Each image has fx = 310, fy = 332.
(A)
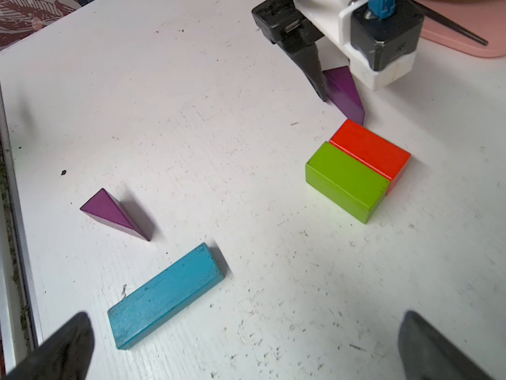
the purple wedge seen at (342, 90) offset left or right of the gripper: right 9 cm
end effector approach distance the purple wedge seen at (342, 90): 22 cm
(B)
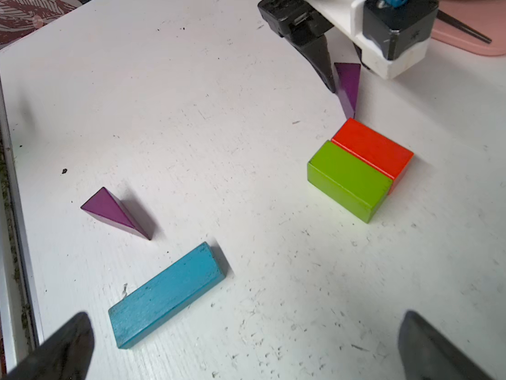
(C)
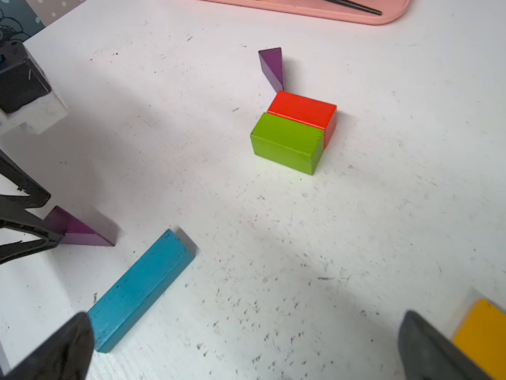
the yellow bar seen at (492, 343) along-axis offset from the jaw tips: 5 cm
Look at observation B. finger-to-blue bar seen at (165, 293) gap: 16 cm
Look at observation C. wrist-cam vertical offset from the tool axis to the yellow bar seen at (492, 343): down 9 cm
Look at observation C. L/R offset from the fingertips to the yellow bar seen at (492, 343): right 14 cm
